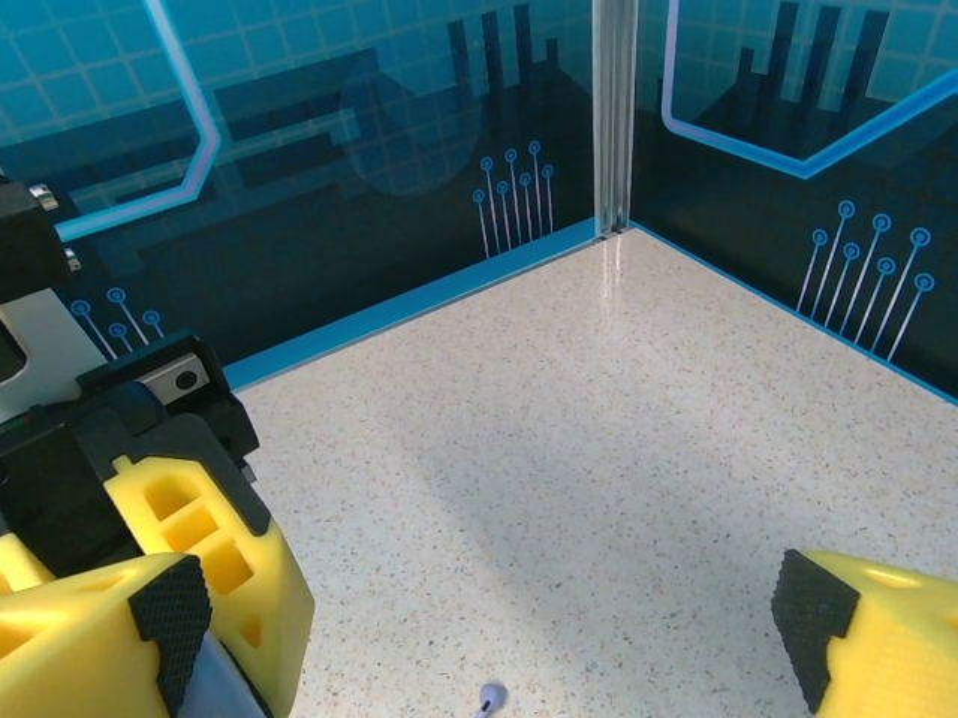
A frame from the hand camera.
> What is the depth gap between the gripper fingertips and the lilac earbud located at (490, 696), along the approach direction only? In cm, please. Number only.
18.5
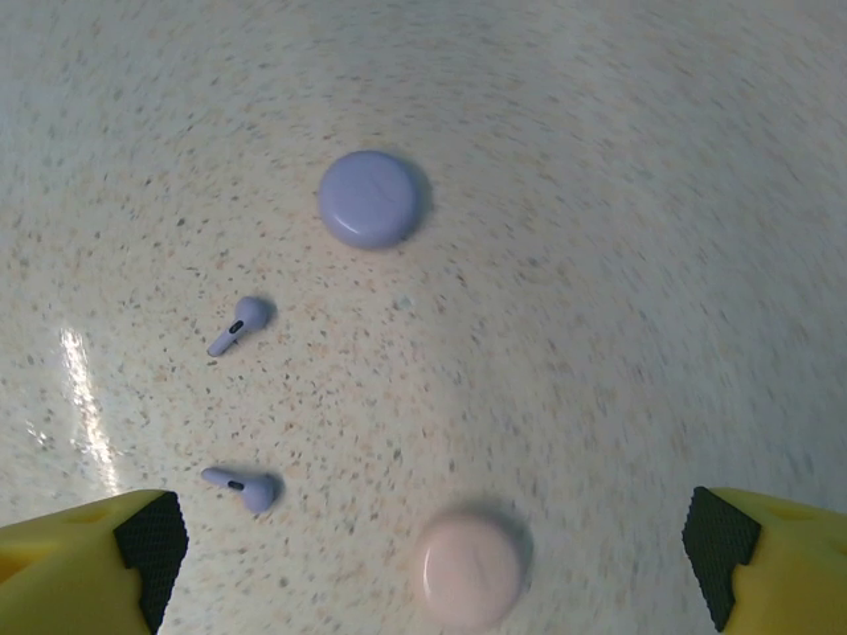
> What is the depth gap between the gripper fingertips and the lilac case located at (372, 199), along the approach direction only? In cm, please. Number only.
18.0
